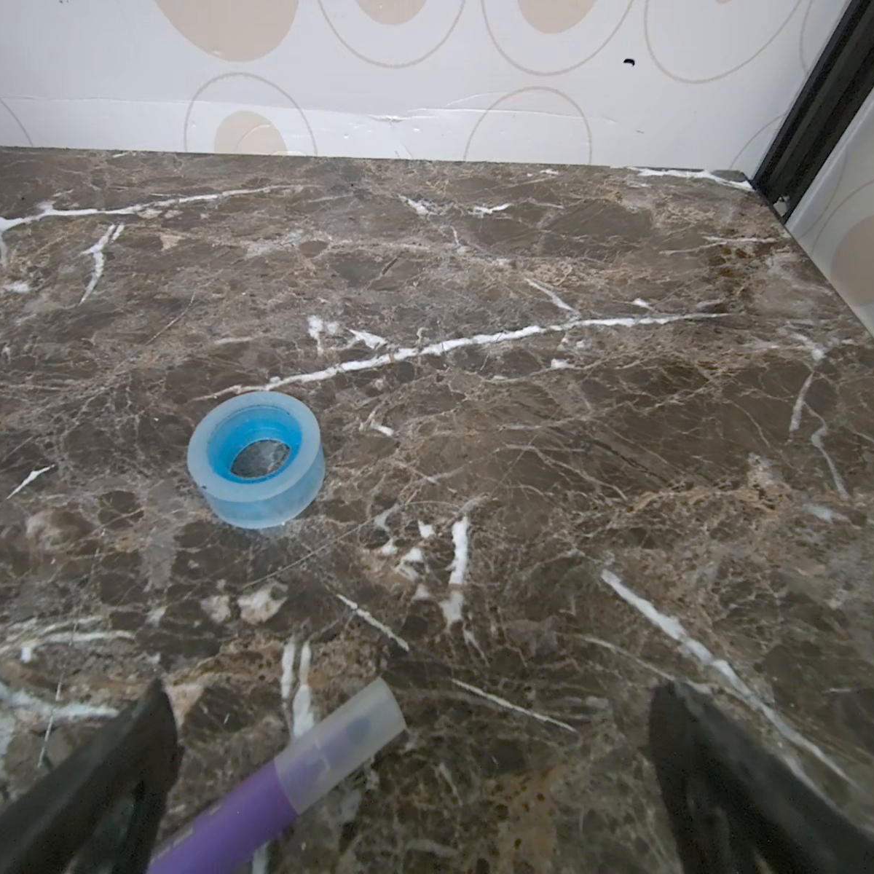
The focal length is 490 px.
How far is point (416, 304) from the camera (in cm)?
26.5
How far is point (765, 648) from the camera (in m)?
0.167
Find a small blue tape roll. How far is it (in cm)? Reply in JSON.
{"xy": [254, 502], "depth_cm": 17.1}
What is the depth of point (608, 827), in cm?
13.7
